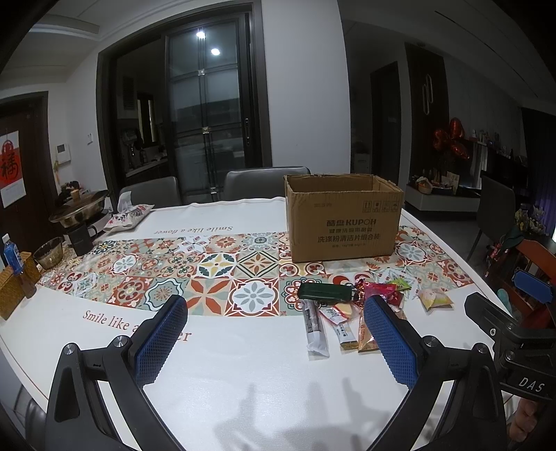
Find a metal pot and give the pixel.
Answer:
[78, 207]

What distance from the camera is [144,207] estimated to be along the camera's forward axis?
0.770 m

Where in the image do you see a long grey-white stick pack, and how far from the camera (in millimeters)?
(313, 327), 275 millimeters

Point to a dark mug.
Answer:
(80, 239)

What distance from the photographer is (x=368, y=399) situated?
18.0 cm

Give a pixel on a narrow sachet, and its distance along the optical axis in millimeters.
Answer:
(342, 330), 272 millimeters

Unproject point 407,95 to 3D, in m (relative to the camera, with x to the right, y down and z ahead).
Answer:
(1.633, -1.731, 1.833)

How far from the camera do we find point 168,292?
0.373m

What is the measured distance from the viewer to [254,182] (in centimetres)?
87.1

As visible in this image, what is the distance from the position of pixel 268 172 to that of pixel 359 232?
0.570 meters

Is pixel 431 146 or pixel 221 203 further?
pixel 431 146

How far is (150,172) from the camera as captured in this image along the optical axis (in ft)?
7.519

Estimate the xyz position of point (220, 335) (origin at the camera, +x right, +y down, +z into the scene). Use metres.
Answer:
(-0.083, 0.149, 0.287)

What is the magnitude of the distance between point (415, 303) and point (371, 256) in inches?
6.10

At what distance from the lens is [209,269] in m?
0.442

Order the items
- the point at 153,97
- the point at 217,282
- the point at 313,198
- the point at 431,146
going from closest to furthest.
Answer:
the point at 313,198 < the point at 217,282 < the point at 431,146 < the point at 153,97

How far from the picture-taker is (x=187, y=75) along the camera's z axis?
124.0cm

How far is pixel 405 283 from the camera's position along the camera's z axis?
34.1 cm

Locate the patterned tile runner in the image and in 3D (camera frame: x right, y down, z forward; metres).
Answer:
(208, 274), at (-0.139, 0.080, 0.424)

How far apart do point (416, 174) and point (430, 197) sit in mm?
427

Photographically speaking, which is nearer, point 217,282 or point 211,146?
point 217,282

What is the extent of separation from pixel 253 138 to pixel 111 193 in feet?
4.732
